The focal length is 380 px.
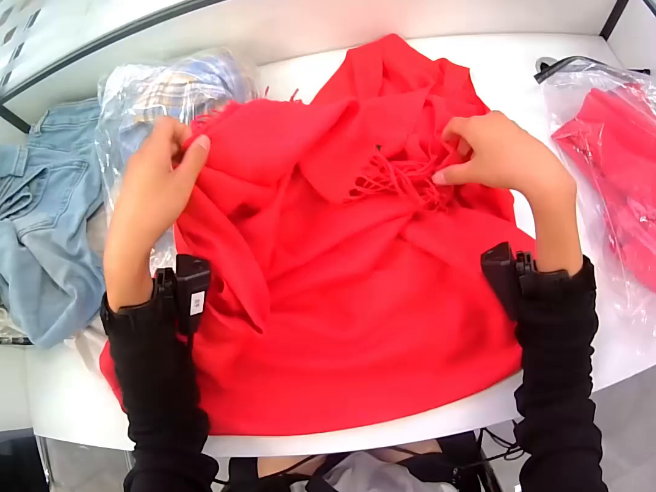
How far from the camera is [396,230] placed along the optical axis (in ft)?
1.177

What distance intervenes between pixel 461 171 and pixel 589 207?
19.9 centimetres

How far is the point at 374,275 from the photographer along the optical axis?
35.6 cm

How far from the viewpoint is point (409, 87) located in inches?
16.13

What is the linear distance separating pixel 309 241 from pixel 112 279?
185 mm

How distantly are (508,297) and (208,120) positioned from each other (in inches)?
12.12

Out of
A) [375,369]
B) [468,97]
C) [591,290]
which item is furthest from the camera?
[468,97]

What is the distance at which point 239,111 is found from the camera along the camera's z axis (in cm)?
32.0

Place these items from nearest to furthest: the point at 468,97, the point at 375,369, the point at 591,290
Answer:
the point at 591,290 < the point at 375,369 < the point at 468,97

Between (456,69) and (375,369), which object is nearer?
(375,369)

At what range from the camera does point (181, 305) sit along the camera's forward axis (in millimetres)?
290

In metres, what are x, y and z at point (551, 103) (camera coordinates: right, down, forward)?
(0.297, -0.183, 0.404)

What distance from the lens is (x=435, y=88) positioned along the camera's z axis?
0.392 metres

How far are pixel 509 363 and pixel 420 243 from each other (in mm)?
160

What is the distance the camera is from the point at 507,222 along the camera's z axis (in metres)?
0.358

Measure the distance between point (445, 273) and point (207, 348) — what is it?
0.804 ft

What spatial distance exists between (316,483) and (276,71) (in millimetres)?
550

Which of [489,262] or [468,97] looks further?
[468,97]

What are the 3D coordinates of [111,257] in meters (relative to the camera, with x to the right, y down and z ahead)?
(-0.153, 0.009, 0.235)

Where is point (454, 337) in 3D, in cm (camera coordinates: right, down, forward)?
(12.4, 8.9, 34.7)

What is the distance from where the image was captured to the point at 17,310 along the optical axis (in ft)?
0.992

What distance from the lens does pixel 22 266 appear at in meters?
0.304

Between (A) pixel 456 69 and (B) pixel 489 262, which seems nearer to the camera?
(B) pixel 489 262
